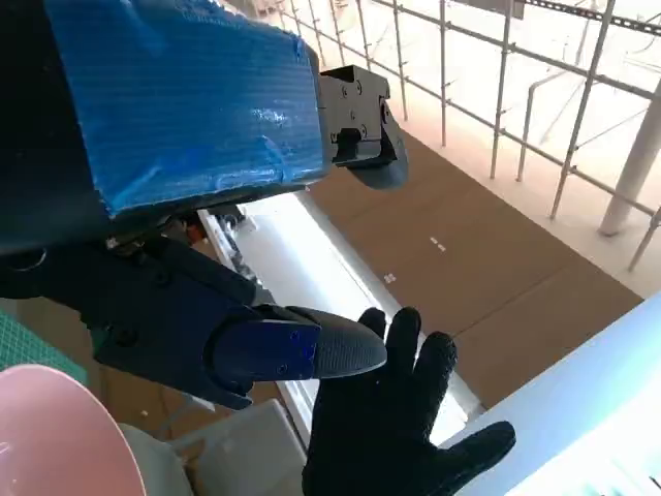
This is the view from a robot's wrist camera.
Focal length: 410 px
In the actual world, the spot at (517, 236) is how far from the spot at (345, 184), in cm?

About 114.3 centimeters.

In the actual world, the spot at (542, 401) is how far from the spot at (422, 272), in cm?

About 119.0 centimeters.

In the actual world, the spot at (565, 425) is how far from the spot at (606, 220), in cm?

About 190.3 centimeters.

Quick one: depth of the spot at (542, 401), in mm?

The depth is 918 millimeters.

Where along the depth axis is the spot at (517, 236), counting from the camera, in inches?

I'd estimate 81.7 inches.

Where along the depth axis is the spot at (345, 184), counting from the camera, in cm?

272.9 centimeters from the camera.

